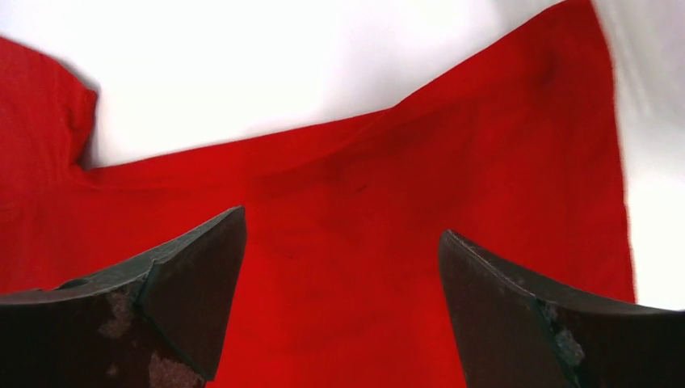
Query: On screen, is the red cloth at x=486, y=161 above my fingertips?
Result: Yes.
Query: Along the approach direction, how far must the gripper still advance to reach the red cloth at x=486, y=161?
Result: Something like 59 mm.
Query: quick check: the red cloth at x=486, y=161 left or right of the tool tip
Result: Confirmed: right.
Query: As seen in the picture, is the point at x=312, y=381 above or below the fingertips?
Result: In the picture, the point at x=312, y=381 is below the fingertips.
